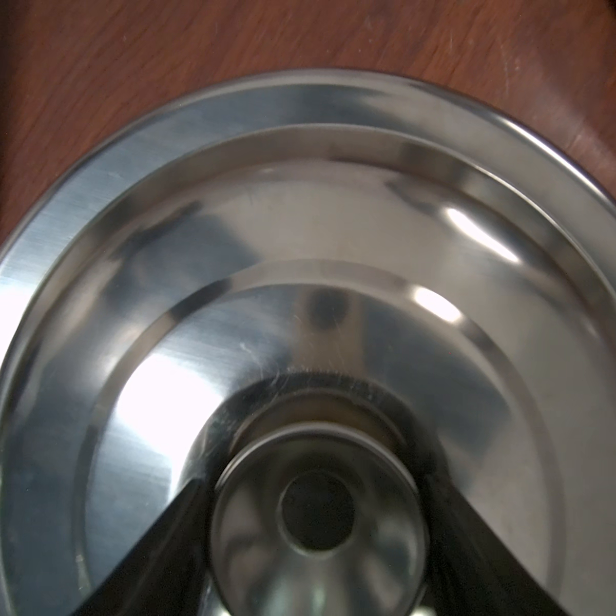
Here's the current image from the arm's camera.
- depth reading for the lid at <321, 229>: 11 centimetres
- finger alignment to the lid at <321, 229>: left 0 centimetres / up 6 centimetres
